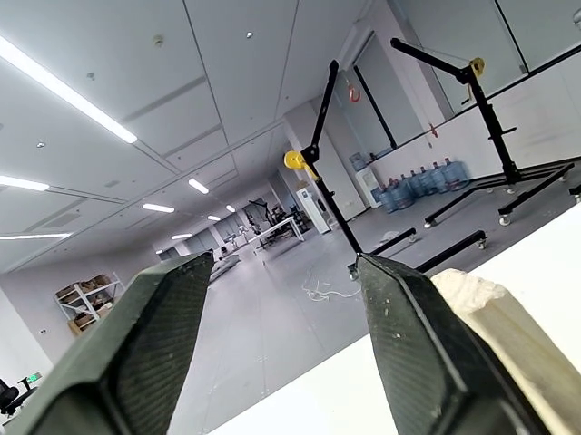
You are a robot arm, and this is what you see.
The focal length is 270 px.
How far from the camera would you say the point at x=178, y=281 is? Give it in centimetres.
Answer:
7.2 cm.
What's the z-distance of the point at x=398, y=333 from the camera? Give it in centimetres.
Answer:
7.0 cm.
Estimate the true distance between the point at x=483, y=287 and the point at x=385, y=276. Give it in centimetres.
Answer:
5.7 cm.
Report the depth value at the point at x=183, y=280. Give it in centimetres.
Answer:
7.5 cm.
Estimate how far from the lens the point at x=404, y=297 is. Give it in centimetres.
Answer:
6.7 cm.
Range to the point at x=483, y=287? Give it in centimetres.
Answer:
10.8 cm.
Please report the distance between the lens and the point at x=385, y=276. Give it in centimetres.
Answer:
7.9 cm.
